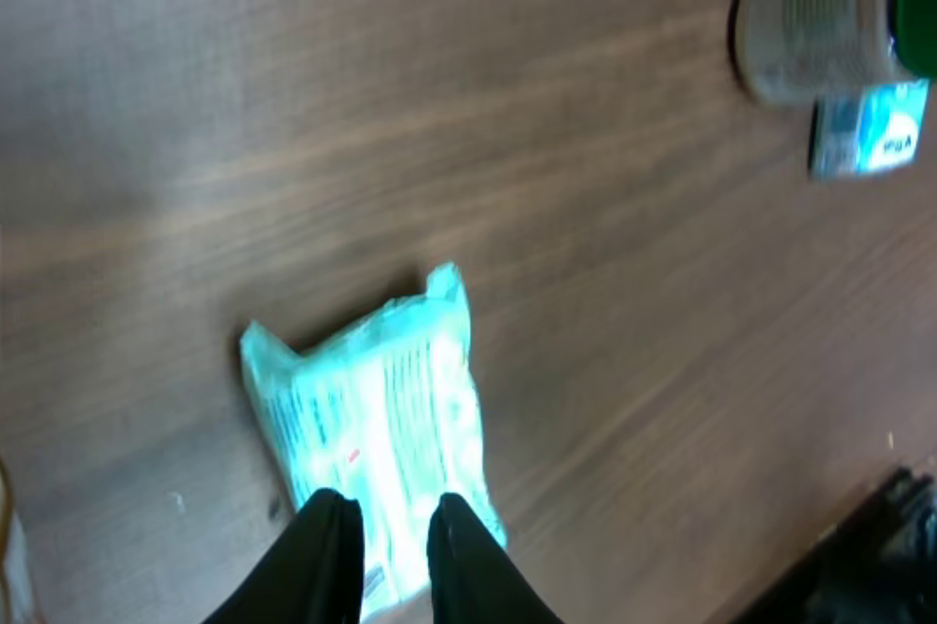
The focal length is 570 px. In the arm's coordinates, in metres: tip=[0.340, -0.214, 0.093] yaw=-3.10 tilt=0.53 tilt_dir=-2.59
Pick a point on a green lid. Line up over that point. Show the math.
Green lid: pixel (920, 35)
Going straight down, the gripper lands at: (261, 383)
Error right in the picture ≈ 0.234 m
Error up in the picture ≈ 0.111 m
Picture right, in the arm's axes = (cos(yaw), sin(yaw)) = (cos(-3.10), sin(-3.10)) = (-0.999, -0.042)
Picture up, in the arm's axes = (-sin(yaw), cos(yaw)) = (0.042, -0.999)
Move = error right × picture right + error up × picture up = 0.234 × (-0.999, -0.042) + 0.111 × (0.042, -0.999) = (-0.229, -0.121) m
New position = tip + move = (0.340, -0.214) + (-0.229, -0.121) = (0.111, -0.335) m
Length of the move = √((-0.229)² + (-0.121)²) = 0.259 m
Lined up before the move (within 0.02 m)? 0.259 ≥ 0.02, so no
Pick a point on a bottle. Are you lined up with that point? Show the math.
Bottle: pixel (818, 46)
Going straight down, the gripper lands at: (261, 383)
Error right in the picture ≈ 0.227 m
Error up in the picture ≈ 0.115 m
Picture right, in the arm's axes = (cos(yaw), sin(yaw)) = (cos(-3.10), sin(-3.10)) = (-0.999, -0.042)
Picture up, in the arm's axes = (-sin(yaw), cos(yaw)) = (0.042, -0.999)
Move = error right × picture right + error up × picture up = 0.227 × (-0.999, -0.042) + 0.115 × (0.042, -0.999) = (-0.222, -0.124) m
New position = tip + move = (0.340, -0.214) + (-0.222, -0.124) = (0.118, -0.338) m
Length of the move = √((-0.222)² + (-0.124)²) = 0.254 m
Lined up (within 0.02 m)? 0.254 ≥ 0.02, so no
